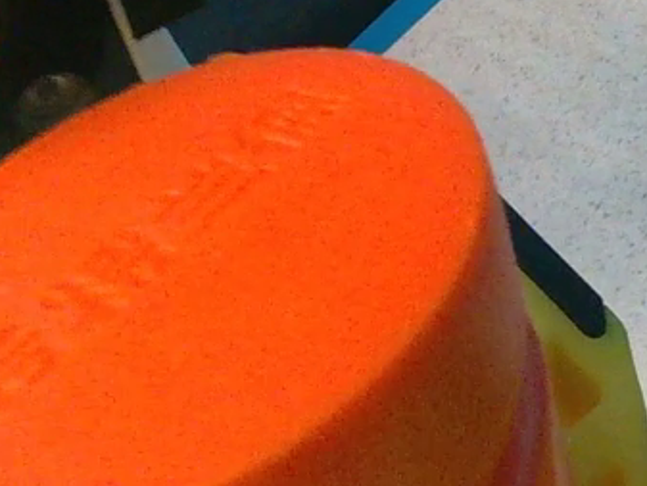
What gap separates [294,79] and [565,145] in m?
0.477

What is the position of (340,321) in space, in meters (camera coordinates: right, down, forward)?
(0.001, 0.005, 0.045)

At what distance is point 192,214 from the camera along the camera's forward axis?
0.179ft

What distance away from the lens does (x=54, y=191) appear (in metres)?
0.062

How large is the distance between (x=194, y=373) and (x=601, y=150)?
483 millimetres

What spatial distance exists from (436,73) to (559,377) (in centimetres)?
56.2

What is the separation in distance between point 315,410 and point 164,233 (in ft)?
0.062

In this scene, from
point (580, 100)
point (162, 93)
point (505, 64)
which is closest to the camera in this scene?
point (162, 93)

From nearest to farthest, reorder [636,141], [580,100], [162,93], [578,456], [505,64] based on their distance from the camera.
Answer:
1. [162,93]
2. [578,456]
3. [636,141]
4. [580,100]
5. [505,64]

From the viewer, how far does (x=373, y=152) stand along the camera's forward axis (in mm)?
54

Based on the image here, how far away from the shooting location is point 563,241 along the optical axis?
0.463 metres

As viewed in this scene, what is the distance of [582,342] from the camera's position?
10.6 cm

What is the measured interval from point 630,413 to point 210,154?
0.072m

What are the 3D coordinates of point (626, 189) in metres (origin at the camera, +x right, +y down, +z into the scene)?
(0.188, -0.033, 0.456)

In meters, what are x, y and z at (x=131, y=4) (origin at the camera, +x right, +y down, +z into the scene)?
(-0.027, -0.033, 0.103)

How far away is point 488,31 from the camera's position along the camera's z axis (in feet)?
2.069

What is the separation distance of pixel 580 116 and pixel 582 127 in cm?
1.2

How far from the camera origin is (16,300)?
0.053 m

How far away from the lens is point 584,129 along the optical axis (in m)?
0.503

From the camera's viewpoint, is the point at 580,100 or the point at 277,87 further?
the point at 580,100

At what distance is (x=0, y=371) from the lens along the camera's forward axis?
1.94 inches

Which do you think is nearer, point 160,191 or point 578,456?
point 160,191
